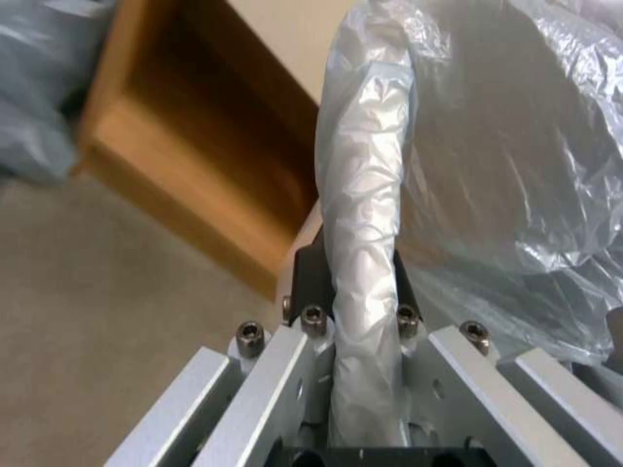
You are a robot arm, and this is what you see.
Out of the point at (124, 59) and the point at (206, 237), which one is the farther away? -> point at (206, 237)
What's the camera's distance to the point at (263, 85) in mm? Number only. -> 634
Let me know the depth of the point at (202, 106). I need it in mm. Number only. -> 514
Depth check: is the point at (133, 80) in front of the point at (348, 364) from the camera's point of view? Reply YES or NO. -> NO
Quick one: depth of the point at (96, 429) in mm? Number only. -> 325
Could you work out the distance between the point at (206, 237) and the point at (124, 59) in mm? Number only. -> 195
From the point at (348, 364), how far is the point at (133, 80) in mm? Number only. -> 462
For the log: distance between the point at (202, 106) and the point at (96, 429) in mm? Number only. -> 363
